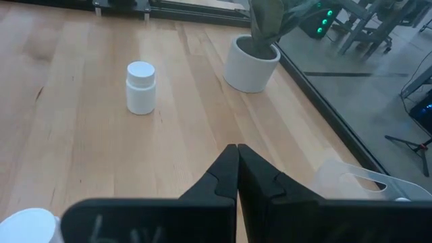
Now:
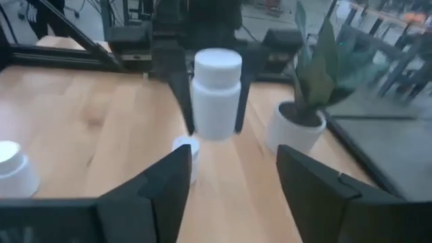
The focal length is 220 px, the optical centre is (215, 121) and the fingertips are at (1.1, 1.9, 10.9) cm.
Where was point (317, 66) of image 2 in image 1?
out of view
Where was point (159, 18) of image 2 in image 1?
out of view
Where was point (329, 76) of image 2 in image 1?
[279, 0]
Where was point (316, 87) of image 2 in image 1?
[268, 14]
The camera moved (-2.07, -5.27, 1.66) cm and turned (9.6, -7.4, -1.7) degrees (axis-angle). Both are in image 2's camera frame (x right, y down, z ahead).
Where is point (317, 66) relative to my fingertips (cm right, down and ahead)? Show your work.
Match in image 1: out of view, so can't triangulate
Depth ≈ 30.2 cm
Right of the camera ≈ 14.2 cm
Down from the camera ≈ -7.6 cm
From the fingertips = (right, down, depth) - fingertips = (14.2, -7.6, 30.2) - (1.1, 1.9, 10.9) = (13.1, -9.5, 19.3) cm
Between the fingers? no
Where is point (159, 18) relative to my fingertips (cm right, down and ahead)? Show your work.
Match in image 1: out of view, so can't triangulate
Depth ≈ 19.2 cm
Right of the camera = (x - centre x) * depth / focal length = (159 - 215) * 19.2 / 220 = -4.9 cm
Down from the camera = (y - centre y) * depth / focal length = (18 - 121) * 19.2 / 220 = -9.0 cm
From the fingertips = (right, down, depth) - fingertips = (-4.9, -9.0, 19.2) - (1.1, 1.9, 10.9) = (-6.0, -10.9, 8.3) cm
Between the fingers? no
